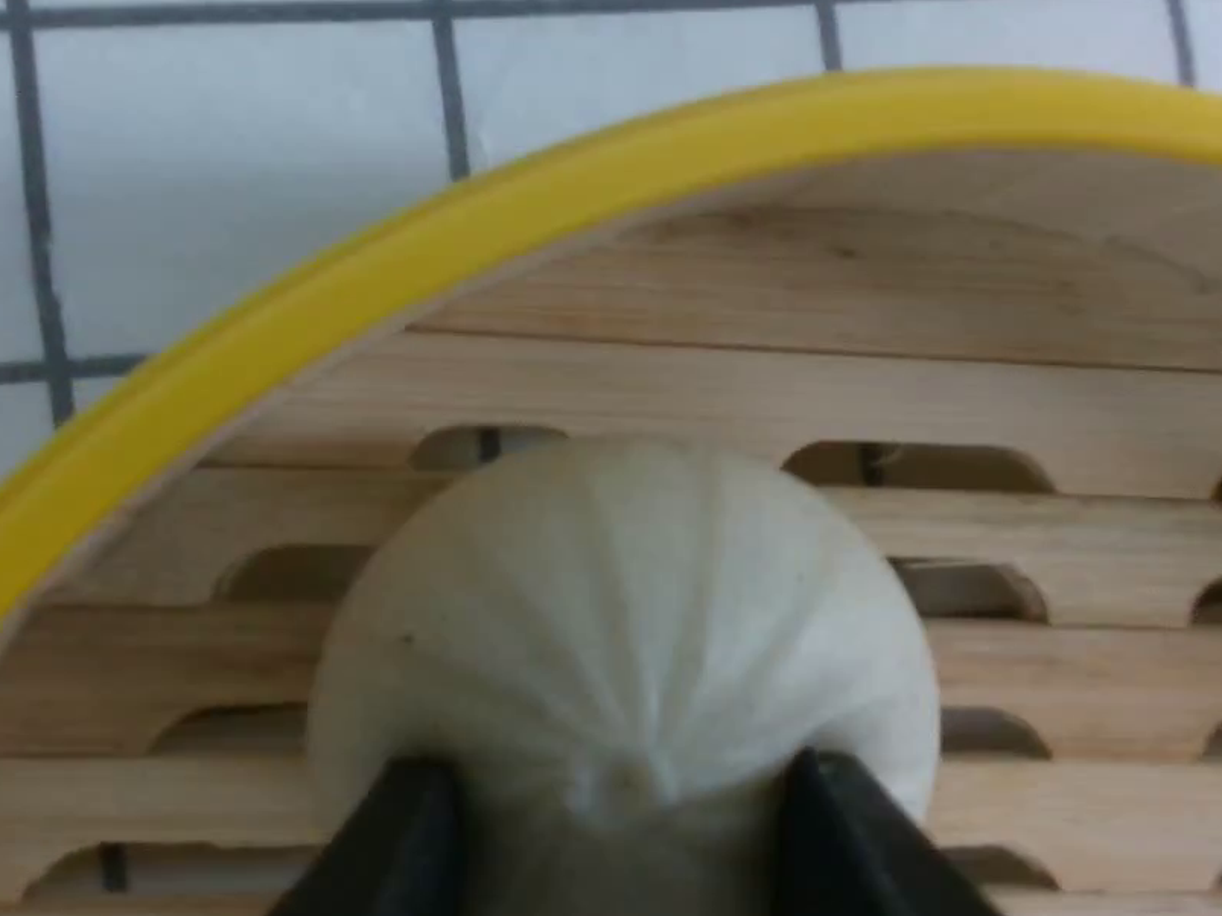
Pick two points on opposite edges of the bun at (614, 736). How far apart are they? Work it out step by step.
Physical size ~ 5.5 cm
Edge pixels: (306, 736), (939, 736)
Apparent size = 939 - 306 = 633 px
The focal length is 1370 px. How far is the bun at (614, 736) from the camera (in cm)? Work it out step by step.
Depth = focal length * physical size / apparent size = 1370 * 5.5 / 633 = 11.9 cm
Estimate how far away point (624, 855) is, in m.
0.11
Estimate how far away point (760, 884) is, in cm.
11.1
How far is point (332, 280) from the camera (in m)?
0.11
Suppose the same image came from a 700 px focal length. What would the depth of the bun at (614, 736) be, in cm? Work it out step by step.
Depth = focal length * physical size / apparent size = 700 * 5.5 / 633 = 6.1 cm
